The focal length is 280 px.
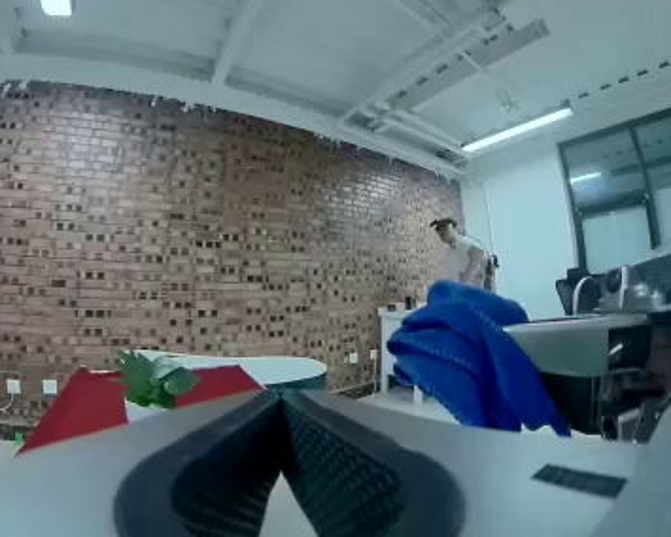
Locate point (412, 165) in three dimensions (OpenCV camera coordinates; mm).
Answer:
(1114, -1424, 3890)

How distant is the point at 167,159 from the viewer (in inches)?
77.18

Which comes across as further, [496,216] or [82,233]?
[496,216]

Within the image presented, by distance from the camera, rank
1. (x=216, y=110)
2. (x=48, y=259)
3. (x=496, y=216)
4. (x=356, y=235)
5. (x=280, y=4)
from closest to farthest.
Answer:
(x=48, y=259)
(x=280, y=4)
(x=216, y=110)
(x=356, y=235)
(x=496, y=216)

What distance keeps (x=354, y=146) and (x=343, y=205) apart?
31.25 inches

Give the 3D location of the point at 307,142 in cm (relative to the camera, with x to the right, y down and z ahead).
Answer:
(-27.2, -131.3, 281.8)

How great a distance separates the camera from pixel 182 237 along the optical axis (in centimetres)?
201.1

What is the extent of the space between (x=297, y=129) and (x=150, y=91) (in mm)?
1483

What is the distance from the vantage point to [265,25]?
1902 mm

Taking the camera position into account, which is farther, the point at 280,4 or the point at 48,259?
the point at 280,4

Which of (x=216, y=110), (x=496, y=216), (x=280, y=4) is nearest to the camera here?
(x=280, y=4)

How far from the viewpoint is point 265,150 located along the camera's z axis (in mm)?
2518

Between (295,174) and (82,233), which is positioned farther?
(295,174)

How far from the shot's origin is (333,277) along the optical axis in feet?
9.513

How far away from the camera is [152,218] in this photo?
187.4cm

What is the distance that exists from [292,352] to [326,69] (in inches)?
111.07

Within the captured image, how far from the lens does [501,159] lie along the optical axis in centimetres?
410.7

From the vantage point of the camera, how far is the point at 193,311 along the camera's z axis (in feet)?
6.679

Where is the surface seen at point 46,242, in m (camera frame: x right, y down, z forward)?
(-1.989, -0.138, 1.393)

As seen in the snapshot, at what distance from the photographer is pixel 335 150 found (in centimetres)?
304.4

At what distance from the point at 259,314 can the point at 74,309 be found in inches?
56.90

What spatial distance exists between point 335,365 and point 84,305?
7.484ft

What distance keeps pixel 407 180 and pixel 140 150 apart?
3180 millimetres
